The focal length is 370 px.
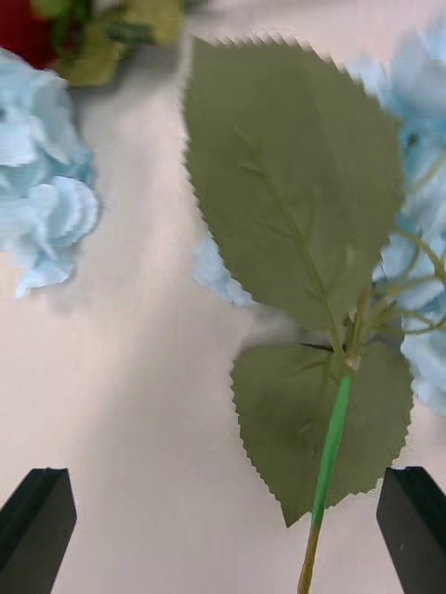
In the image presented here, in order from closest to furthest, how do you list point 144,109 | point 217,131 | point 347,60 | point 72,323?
point 217,131, point 347,60, point 144,109, point 72,323

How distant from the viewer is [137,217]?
218mm

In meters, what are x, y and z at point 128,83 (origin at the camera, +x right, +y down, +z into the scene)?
(-0.053, -0.127, 0.213)

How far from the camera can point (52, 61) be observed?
0.691 feet

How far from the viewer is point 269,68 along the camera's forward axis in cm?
12.6

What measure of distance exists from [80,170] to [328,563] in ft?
0.857

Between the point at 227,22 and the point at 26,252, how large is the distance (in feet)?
0.540

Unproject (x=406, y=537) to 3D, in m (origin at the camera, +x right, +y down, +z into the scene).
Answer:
(0.045, 0.058, 0.087)

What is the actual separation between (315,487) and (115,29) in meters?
0.245

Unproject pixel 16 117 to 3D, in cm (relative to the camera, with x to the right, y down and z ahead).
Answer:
(-9.6, -8.6, 17.2)

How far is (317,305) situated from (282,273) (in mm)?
20

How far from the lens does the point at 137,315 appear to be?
0.223 meters

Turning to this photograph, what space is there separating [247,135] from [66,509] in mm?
136

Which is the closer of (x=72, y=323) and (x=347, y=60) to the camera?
(x=347, y=60)

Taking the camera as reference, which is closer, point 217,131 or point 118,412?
point 217,131

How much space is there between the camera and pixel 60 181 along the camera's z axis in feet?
0.661

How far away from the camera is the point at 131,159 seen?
0.217 meters

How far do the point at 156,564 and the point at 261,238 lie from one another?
220mm

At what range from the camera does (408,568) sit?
0.286ft

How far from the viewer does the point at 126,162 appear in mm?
218

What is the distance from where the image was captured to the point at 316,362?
182mm

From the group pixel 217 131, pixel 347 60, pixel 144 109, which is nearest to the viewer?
pixel 217 131

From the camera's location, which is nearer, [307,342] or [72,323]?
[307,342]
